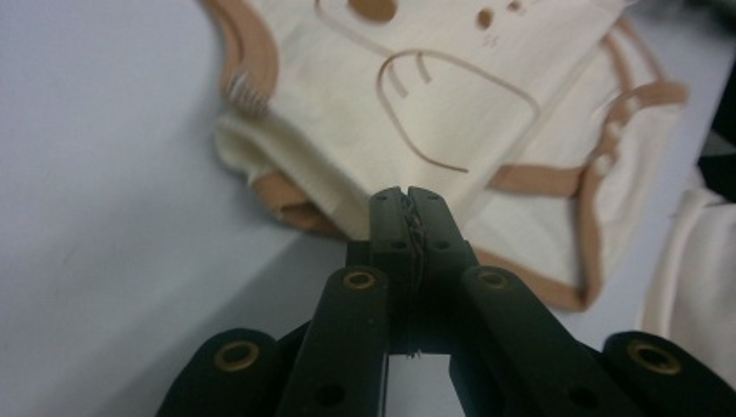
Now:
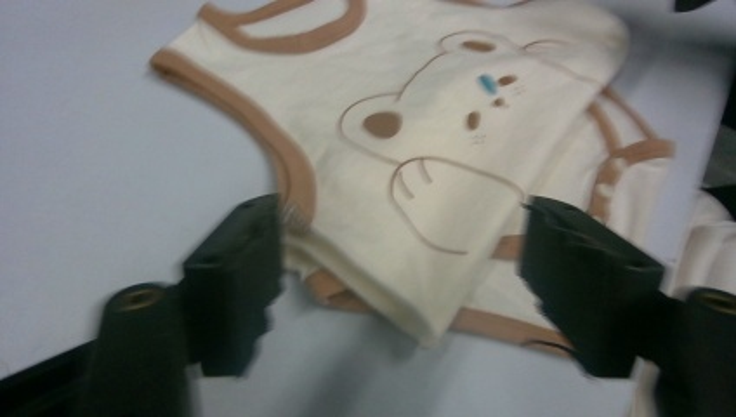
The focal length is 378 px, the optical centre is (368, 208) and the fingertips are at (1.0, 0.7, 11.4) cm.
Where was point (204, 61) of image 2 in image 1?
out of view
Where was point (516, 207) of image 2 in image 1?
[528, 127]
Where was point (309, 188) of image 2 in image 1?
[270, 64]
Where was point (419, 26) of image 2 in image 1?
out of view
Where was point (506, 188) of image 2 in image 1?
[521, 101]
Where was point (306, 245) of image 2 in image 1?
[259, 136]
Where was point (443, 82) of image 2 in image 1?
out of view
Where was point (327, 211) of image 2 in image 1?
[292, 96]
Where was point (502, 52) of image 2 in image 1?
out of view
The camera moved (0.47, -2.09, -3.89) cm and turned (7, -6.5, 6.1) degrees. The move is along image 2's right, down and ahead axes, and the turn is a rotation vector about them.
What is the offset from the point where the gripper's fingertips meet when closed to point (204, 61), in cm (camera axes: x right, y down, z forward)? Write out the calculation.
In image 1: out of view, so can't triangulate
Depth by eye ≈ 21.9 cm
Right of the camera = (x − centre x) × depth / focal length = (204 − 368) × 21.9 / 378 = -9.5 cm
Down from the camera = (y − centre y) × depth / focal length = (61 − 208) × 21.9 / 378 = -8.5 cm
From the fingertips = (right, down, depth) − fingertips = (-9.5, -8.5, 21.9) − (1.0, 0.7, 11.4) = (-10.5, -9.2, 10.5) cm
Is that point where the fingertips would close? no
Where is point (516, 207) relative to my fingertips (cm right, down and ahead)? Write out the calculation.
In image 1: (528, 127)
Lens distortion: small
Without the rotation = (528, 127) rotated by (-7, 6.5, -6.1) degrees = (569, 152)
Disparity in y = 152 − 207 = -55 px
Pixels from centre = 152 − 208 = -56 px
Depth = (focal length × move down − pixels from centre × move ahead) / disparity = (378 × (-2.09) − (-56) × (-3.89)) / (-55) = (-790.02 − 217.84) / (-55) = -1007.86 / (-55) = 18.3 cm
Right of the camera = (x − centre x) × depth / focal length = (516 − 368) × 18.3 / 378 = 7.2 cm
Down from the camera = (y − centre y) × depth / focal length = (207 − 208) × 18.3 / 378 = 0.0 cm
From the fingertips = (right, down, depth) − fingertips = (7.2, 0.0, 18.3) − (1.0, 0.7, 11.4) = (6.2, -0.7, 6.9) cm
Is that point where the fingertips would close? no
